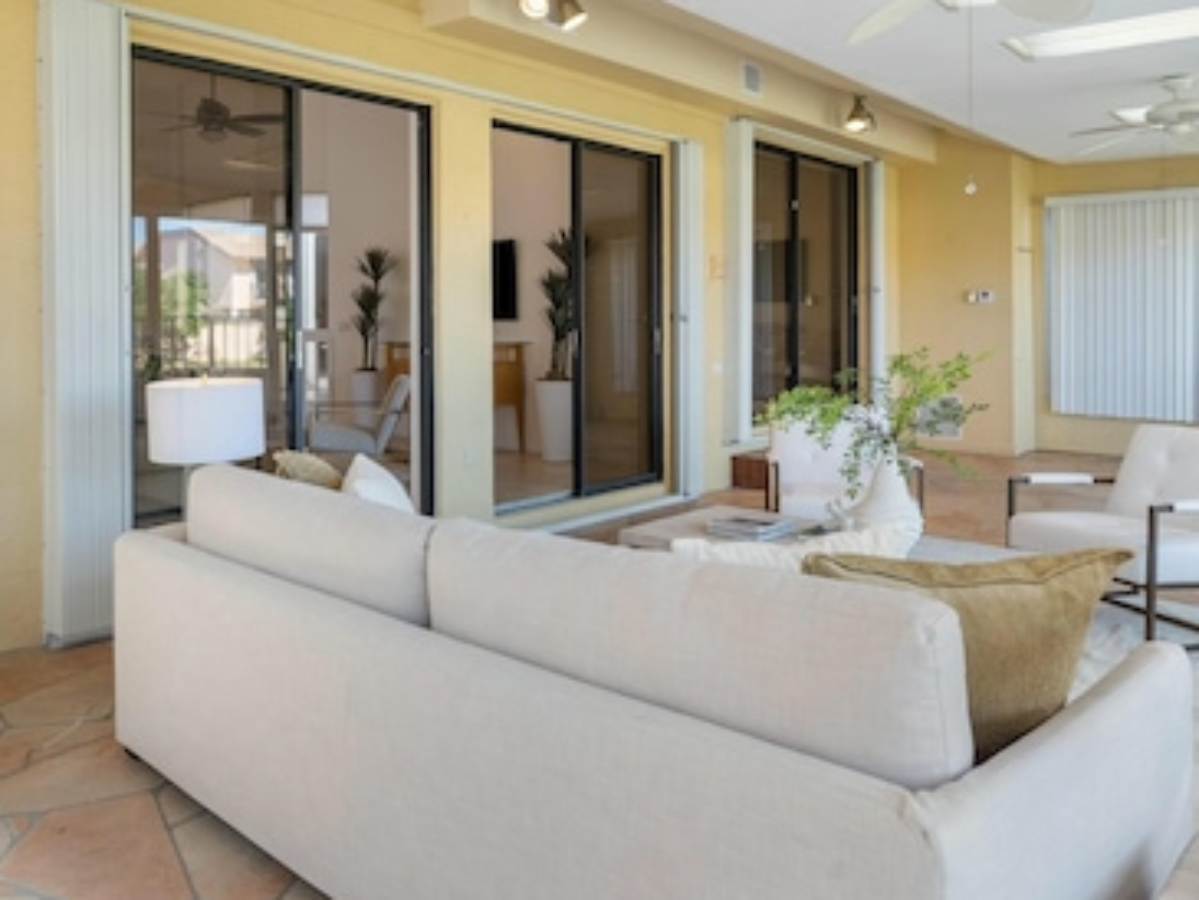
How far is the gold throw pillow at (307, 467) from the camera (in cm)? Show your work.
Edge pixels: (270, 459), (343, 476)
Real size ≈ 23.8 cm
Size in pixels = √((343 − 270)² + (476 − 459)²) = 75 px
Focal length ≈ 1000 px
Distance = focal length × real size / size in pixels = 1000 × 23.8 / 75 = 317.3 cm
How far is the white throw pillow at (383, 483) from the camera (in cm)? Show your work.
Edge pixels: (342, 480), (417, 511)
Real size ≈ 25.5 cm
Size in pixels = √((417 − 342)² + (511 − 480)²) = 81 px
Distance = focal length × real size / size in pixels = 1000 × 25.5 / 81 = 314.8 cm
